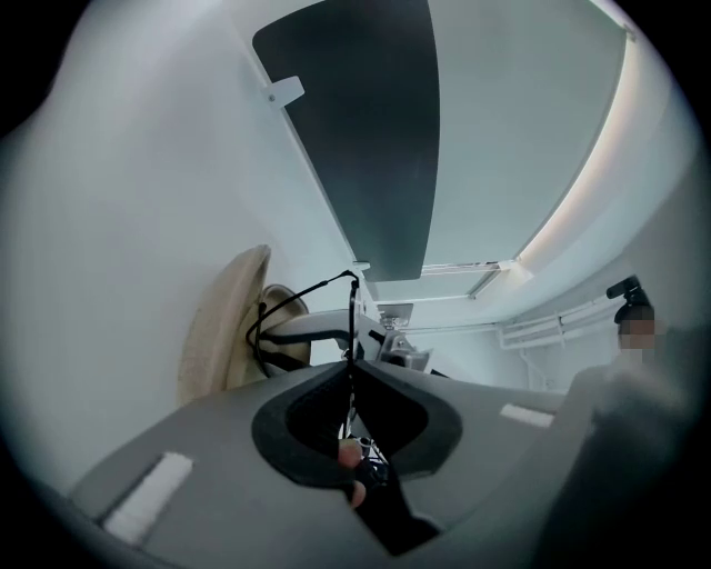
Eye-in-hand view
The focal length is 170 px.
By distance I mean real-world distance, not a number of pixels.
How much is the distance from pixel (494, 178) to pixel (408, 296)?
1120 millimeters
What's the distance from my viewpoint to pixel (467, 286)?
1186 millimeters
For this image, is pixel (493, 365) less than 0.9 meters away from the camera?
No
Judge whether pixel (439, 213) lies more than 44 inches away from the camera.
No
